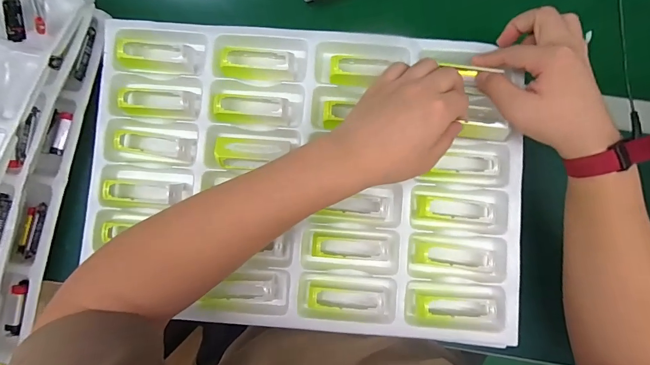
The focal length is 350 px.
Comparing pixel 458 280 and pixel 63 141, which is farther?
pixel 63 141

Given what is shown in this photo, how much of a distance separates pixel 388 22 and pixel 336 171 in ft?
1.285

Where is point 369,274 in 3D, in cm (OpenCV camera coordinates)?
(4.6, 9.6, 36.7)

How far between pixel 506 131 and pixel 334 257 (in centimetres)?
21.8

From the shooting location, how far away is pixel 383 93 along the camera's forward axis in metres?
0.313

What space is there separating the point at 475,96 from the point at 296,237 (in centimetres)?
24.4

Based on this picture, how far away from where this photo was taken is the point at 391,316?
0.366m

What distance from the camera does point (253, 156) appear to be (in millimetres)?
367

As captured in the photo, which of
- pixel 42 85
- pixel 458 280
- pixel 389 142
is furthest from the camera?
pixel 42 85

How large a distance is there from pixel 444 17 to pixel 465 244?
15.22 inches

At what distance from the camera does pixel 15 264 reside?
43.7 centimetres

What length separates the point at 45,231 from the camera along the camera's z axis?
438mm

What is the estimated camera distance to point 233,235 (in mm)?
298

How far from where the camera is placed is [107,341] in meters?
0.230

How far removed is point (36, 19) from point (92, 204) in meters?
0.228

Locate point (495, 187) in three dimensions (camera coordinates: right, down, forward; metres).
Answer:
(0.182, 0.005, 0.375)

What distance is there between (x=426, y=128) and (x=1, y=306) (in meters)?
0.559

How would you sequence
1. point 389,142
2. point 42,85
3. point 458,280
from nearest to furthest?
point 389,142
point 458,280
point 42,85

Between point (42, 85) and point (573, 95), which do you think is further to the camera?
point (42, 85)

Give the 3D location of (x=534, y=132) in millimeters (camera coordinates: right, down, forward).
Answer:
(199, -47, 333)

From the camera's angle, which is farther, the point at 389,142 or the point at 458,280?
the point at 458,280

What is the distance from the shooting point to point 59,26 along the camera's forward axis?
1.387 feet

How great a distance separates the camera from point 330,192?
1.005 ft
